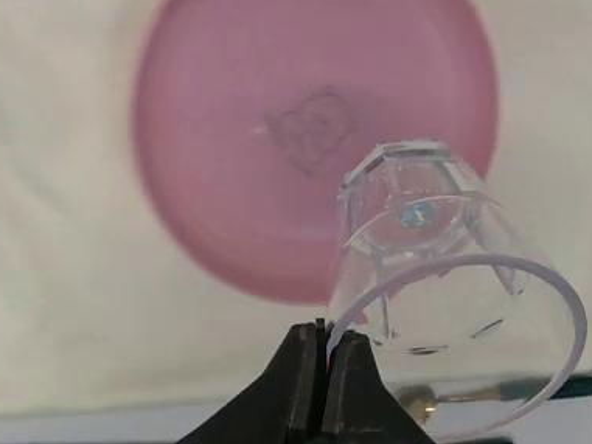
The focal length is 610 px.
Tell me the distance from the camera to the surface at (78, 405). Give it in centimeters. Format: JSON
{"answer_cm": 36.1}
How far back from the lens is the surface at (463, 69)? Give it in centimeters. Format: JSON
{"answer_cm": 34.7}
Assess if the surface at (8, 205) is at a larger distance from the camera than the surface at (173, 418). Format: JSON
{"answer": false}
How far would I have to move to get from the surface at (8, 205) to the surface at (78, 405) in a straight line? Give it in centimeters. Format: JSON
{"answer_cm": 12.3}
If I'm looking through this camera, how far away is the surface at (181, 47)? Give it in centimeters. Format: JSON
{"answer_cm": 31.4}
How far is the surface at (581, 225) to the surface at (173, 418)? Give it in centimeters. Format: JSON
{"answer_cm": 29.9}
